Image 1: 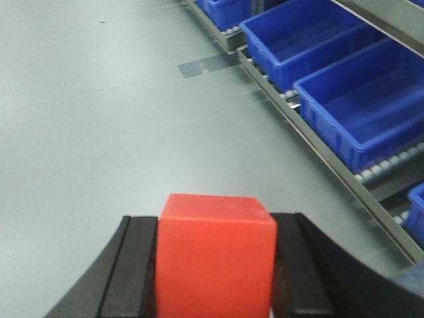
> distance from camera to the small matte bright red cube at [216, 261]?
approx. 0.10 meters
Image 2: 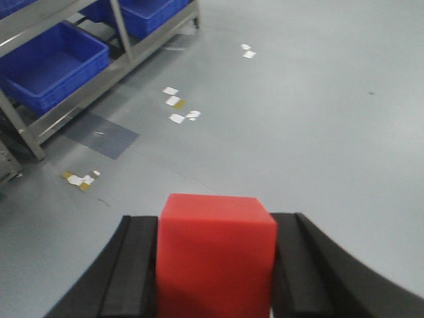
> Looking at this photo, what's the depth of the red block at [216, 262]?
approx. 0.10 meters
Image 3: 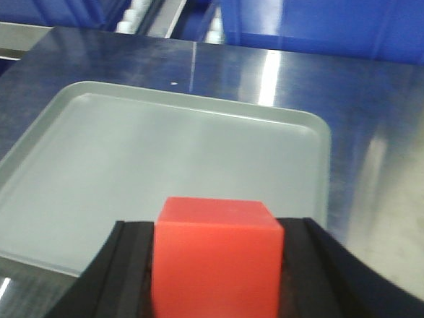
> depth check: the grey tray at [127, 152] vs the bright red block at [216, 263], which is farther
the grey tray
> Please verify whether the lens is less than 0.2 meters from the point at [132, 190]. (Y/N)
N
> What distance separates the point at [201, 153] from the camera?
approx. 0.38 meters
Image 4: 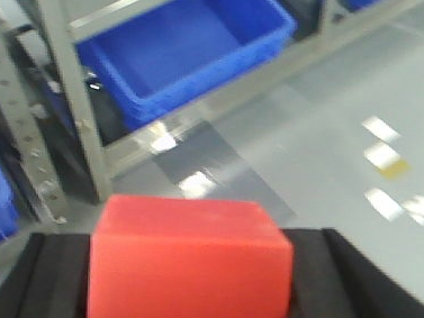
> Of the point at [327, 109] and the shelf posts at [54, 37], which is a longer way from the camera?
the point at [327, 109]
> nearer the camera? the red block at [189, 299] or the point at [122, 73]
the red block at [189, 299]
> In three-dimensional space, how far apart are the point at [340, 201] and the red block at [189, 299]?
approx. 1.25 meters
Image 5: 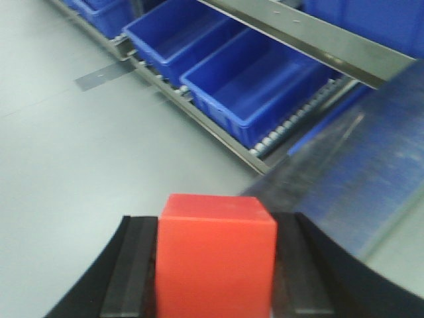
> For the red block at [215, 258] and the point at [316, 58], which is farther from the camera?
the point at [316, 58]
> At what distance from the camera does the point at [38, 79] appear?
approx. 1.80 meters
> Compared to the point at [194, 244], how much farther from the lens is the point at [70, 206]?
approx. 1.14 meters
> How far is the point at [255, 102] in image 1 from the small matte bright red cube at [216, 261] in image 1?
approx. 1.51 meters
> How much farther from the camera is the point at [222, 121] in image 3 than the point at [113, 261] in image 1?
0.31 meters
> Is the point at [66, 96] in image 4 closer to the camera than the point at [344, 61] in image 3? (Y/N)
N
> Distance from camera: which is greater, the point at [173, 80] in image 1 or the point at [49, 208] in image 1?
the point at [173, 80] in image 1
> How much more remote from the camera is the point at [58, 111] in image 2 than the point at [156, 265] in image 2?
approx. 1.40 meters
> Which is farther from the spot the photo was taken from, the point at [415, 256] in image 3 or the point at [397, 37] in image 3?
the point at [397, 37] in image 3
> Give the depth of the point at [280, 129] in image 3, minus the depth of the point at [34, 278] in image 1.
-0.85 meters
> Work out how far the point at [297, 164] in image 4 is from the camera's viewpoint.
approx. 1.39 meters
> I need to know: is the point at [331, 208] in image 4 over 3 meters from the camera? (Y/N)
N
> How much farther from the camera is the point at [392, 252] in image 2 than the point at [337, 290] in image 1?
1.09 meters
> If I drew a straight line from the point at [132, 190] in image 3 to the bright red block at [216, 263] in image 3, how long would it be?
approx. 0.27 meters
